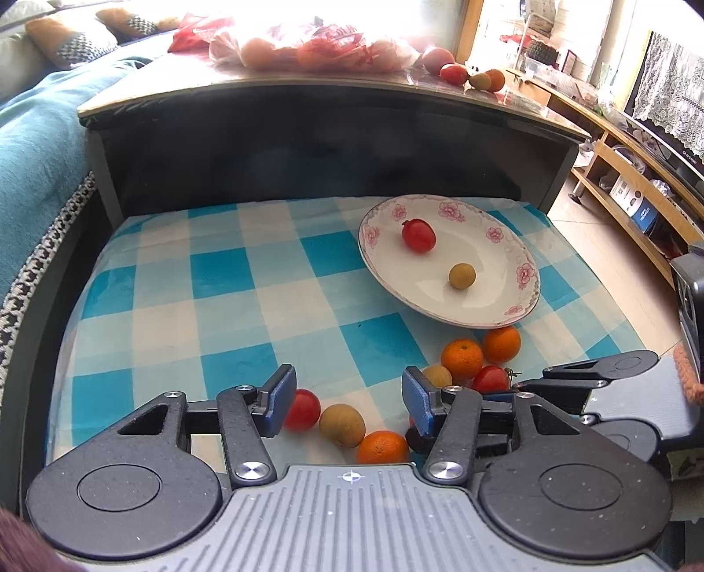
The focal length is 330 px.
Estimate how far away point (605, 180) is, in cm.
99.1
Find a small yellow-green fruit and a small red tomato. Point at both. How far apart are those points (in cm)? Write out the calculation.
Small yellow-green fruit: at (463, 275), depth ≈ 28.5 cm
Small red tomato: at (419, 235), depth ≈ 30.8 cm
Gap in the image plane ≈ 5.4 cm
Depth gap = 30.8 − 28.5 = 2.3 cm
Distance = √(gap in the image plane² + depth gap²) = √(5.4² + 2.3²) = 5.9 cm
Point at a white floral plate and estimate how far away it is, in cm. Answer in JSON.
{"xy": [504, 292], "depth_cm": 29.6}
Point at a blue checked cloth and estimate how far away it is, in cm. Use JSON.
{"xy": [196, 302], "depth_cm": 25.0}
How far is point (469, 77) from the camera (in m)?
0.31
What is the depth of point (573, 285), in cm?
32.9
